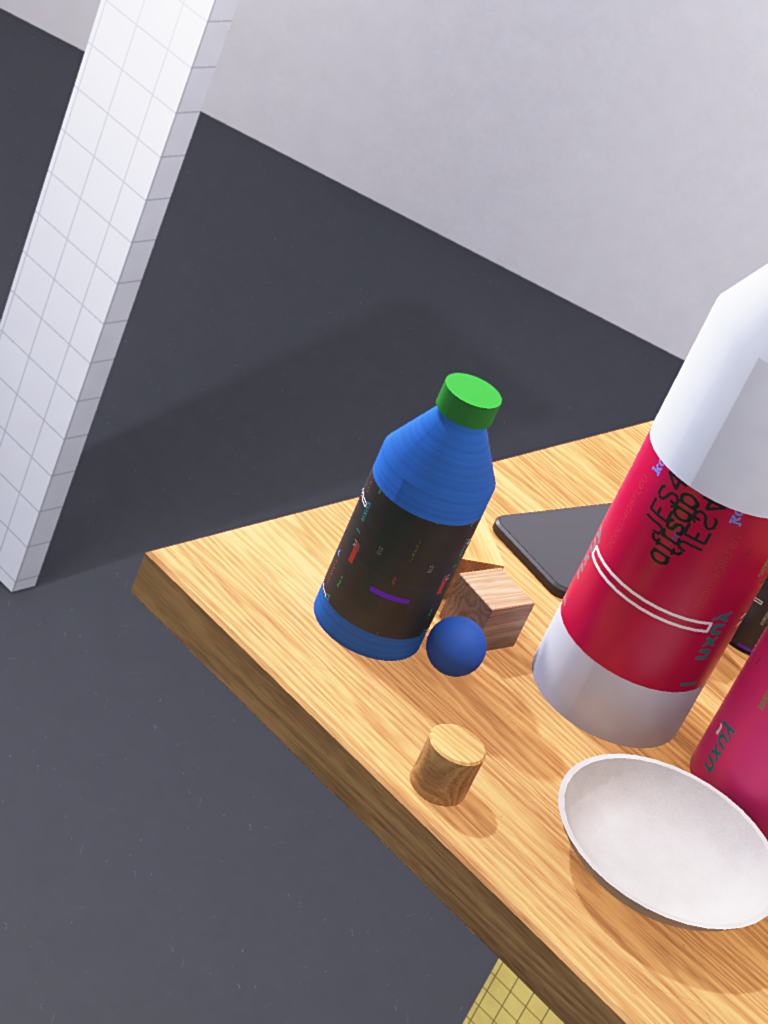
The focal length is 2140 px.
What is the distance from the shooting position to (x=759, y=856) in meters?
1.060

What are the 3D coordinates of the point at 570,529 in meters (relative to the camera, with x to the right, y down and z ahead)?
(0.111, 0.010, 1.278)

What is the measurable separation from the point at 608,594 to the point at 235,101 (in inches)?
118.79

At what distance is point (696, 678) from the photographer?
3.662 ft

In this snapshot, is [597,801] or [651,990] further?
[597,801]

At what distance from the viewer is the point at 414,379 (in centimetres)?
345.2

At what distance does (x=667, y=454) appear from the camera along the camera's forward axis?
1060mm

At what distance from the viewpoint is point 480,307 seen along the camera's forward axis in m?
3.759

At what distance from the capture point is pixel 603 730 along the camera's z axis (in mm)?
1125

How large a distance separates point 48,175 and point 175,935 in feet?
2.828

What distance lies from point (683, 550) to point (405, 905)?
1.424 meters

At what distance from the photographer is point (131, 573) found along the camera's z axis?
108.00 inches

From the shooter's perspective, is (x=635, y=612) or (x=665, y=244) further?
(x=665, y=244)

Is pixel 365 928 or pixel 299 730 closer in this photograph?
pixel 299 730

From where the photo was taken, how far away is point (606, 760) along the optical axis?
42.25 inches

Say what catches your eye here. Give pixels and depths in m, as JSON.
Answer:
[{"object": "ball", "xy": [456, 646], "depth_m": 1.104}, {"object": "block", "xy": [490, 605], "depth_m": 1.135}]

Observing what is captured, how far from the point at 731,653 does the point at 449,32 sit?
2.706 m

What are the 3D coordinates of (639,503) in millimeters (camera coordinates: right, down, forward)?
(128, -4, 1077)
